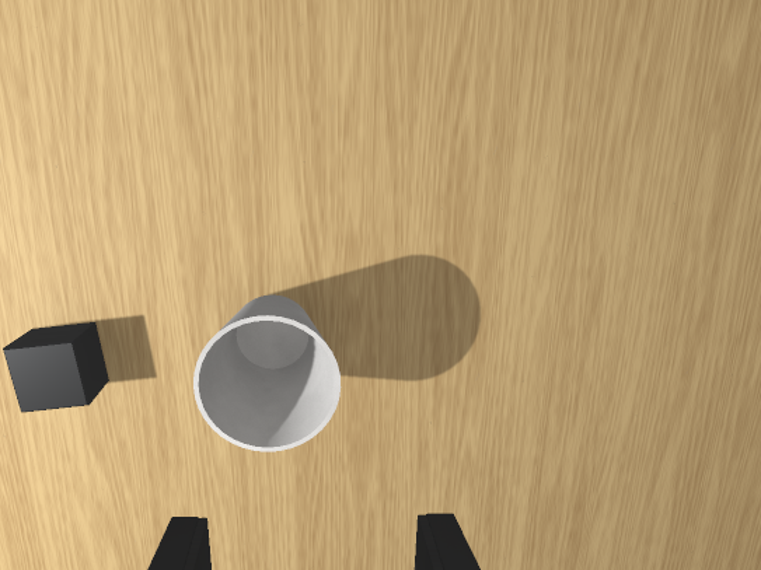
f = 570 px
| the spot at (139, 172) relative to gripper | 11.9 centimetres left / 7.1 centimetres up / 30.2 centimetres forward |
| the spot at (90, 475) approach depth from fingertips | 29.5 centimetres |
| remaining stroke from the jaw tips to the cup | 28.3 centimetres |
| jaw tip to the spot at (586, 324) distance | 38.0 centimetres |
